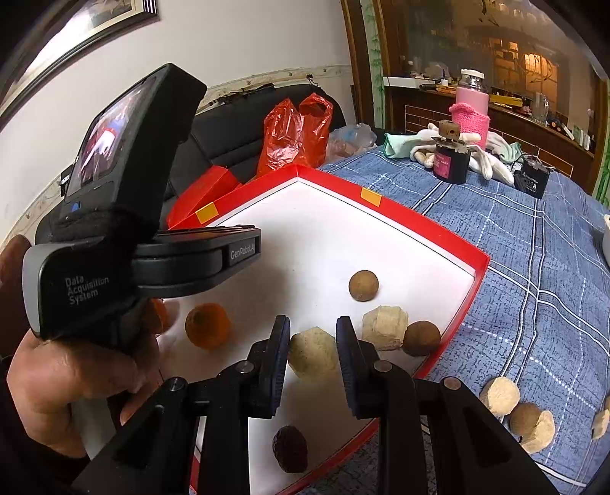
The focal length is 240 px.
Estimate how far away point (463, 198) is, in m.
0.264
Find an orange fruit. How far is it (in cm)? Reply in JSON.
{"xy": [208, 326], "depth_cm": 14.4}
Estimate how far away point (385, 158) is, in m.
0.355
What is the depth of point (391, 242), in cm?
21.3
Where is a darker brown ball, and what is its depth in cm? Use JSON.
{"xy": [421, 338], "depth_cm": 12.7}
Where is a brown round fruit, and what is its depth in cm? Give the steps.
Location: (364, 286)
Endpoints: (348, 285), (378, 285)
Span in the image = 378 - 348 = 30 px
Physical span ≈ 2.2 cm
Depth = focal length × physical span / span in the image = 240 × 2.2 / 30 = 17.6 cm
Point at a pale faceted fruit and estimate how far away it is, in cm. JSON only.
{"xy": [313, 354], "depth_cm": 12.0}
